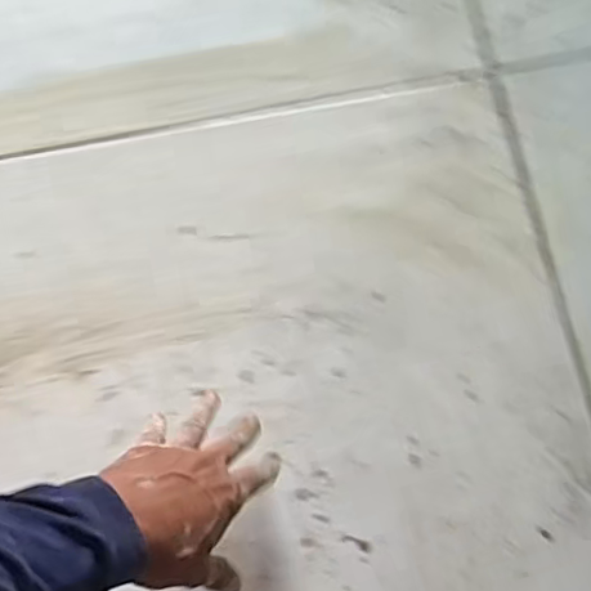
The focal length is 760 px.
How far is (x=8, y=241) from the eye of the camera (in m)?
0.68

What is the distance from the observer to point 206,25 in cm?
75.0

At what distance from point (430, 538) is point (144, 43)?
20.54 inches

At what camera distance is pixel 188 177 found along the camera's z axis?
2.290ft

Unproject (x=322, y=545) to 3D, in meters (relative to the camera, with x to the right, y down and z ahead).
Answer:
(0.022, 0.201, 0.590)

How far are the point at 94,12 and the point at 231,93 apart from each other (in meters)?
0.15

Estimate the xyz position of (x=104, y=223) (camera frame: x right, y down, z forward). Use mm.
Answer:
(-169, -61, 687)

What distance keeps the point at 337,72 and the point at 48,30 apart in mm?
279

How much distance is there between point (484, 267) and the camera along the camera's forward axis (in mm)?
670

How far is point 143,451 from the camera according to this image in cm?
48.6

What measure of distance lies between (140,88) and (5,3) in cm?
16.6

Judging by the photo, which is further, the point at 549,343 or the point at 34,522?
the point at 549,343

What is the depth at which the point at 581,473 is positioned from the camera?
23.81 inches

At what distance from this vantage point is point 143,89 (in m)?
0.73

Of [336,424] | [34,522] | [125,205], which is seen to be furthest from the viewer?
[125,205]

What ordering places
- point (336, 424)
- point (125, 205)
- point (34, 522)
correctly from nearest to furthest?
point (34, 522)
point (336, 424)
point (125, 205)

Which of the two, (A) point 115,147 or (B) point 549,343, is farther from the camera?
(A) point 115,147

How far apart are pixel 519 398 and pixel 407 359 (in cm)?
9.9

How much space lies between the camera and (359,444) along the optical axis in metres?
0.62

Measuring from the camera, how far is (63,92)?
0.73 meters

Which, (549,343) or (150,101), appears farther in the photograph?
(150,101)

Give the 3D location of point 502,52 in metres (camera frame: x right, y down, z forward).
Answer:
(0.199, -0.228, 0.759)

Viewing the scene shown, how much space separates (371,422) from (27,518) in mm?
335
